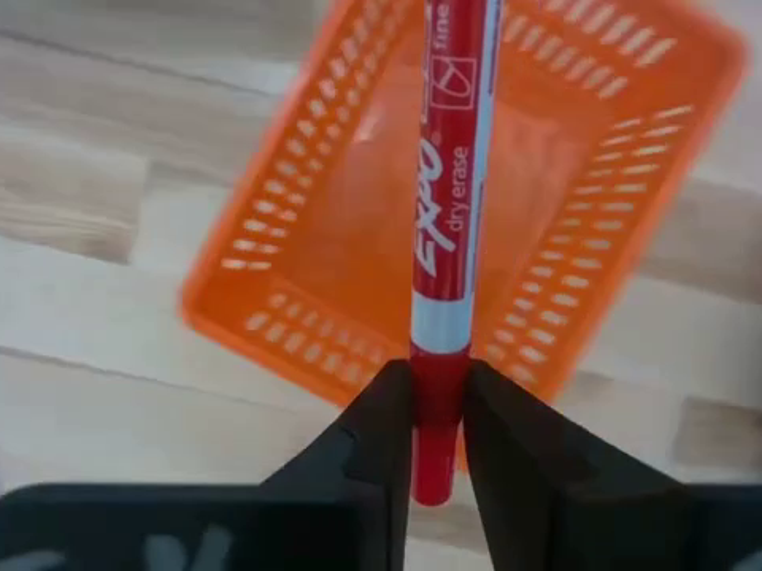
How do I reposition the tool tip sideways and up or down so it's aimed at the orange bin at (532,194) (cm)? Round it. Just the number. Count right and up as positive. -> (+5, +2)
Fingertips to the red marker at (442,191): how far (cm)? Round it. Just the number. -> 4
